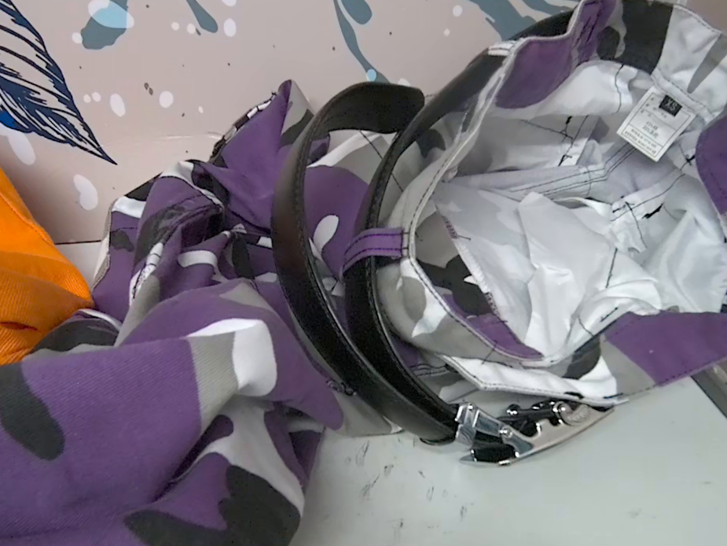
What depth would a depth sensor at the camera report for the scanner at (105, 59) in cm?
not visible
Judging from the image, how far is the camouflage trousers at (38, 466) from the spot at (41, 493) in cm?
0.7
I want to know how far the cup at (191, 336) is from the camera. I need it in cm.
not in the image
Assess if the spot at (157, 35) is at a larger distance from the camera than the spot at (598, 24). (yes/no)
yes
